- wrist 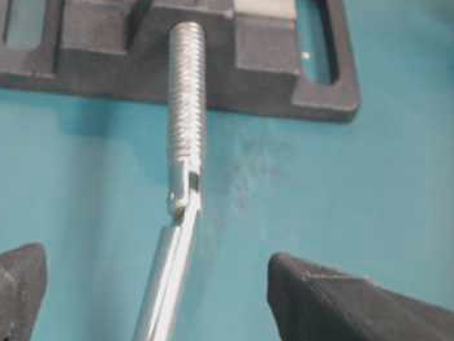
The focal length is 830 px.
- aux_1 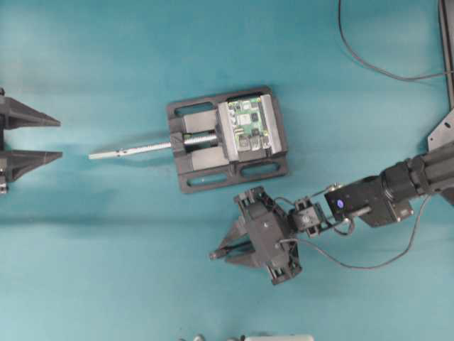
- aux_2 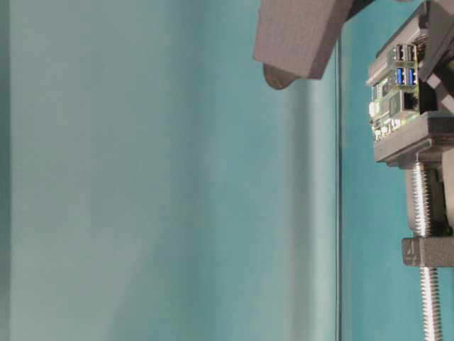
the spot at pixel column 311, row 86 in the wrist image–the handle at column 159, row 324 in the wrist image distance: 0.151m
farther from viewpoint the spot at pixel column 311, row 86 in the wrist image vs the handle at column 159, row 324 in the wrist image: the spot at pixel column 311, row 86 in the wrist image
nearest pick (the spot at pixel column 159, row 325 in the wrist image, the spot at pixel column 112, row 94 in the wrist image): the spot at pixel column 159, row 325 in the wrist image
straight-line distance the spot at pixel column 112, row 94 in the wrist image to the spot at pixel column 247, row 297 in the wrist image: 0.105m
